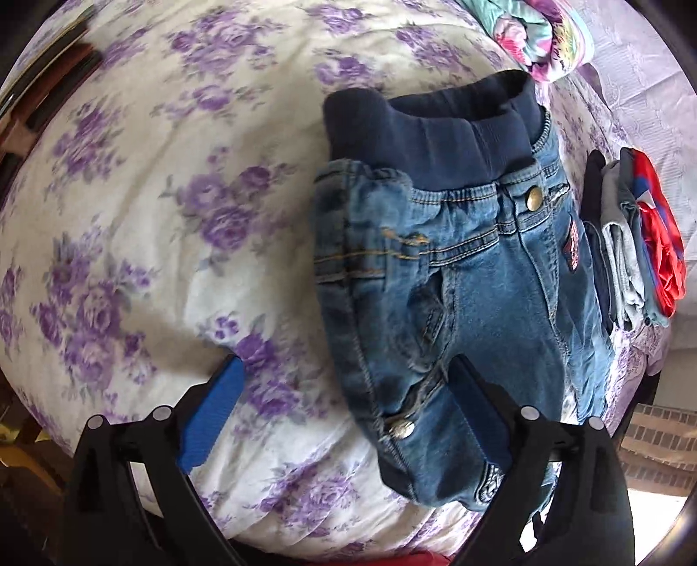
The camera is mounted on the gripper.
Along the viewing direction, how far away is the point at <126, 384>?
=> approximately 3.3 inches
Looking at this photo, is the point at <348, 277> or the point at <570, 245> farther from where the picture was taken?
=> the point at <570, 245>
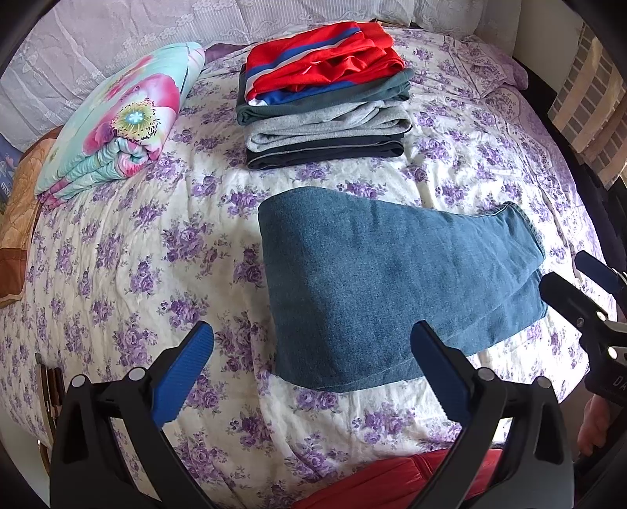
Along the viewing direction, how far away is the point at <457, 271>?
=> approximately 7.7 inches
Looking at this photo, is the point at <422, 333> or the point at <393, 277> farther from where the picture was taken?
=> the point at <393, 277>
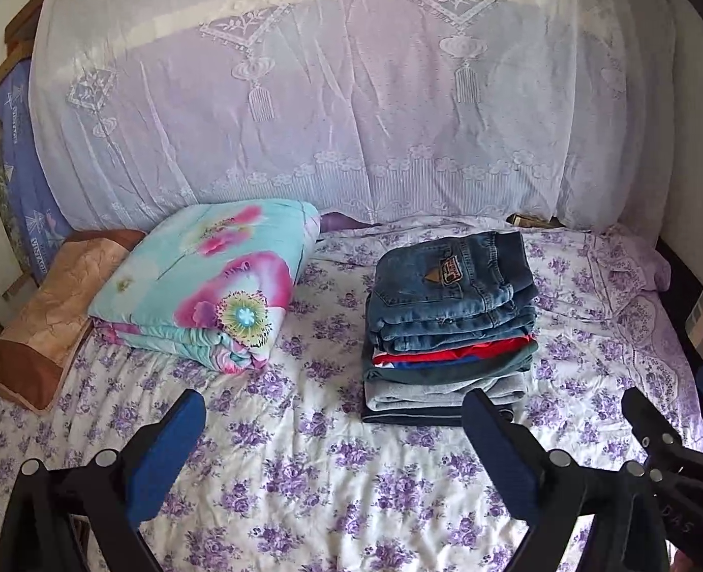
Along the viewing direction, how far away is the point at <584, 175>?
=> approximately 21.7 inches
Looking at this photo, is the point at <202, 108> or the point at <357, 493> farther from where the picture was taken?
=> the point at <202, 108>
